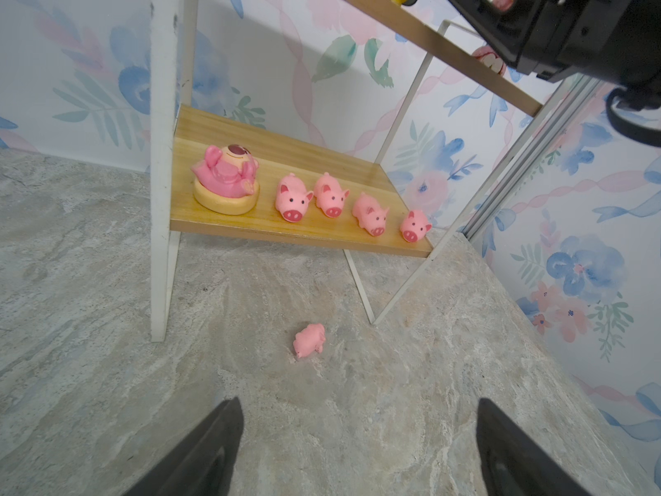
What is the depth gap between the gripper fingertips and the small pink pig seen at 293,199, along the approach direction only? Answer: about 7 in
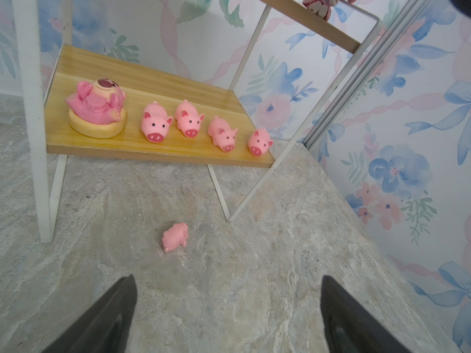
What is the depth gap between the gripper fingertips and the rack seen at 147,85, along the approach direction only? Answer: about 11 in
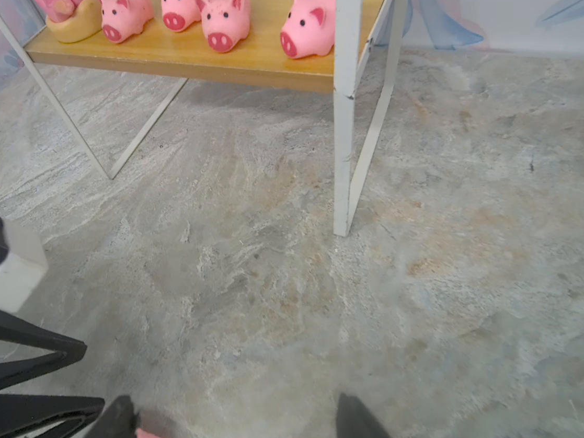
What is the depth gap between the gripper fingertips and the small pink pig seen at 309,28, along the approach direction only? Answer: about 6 in
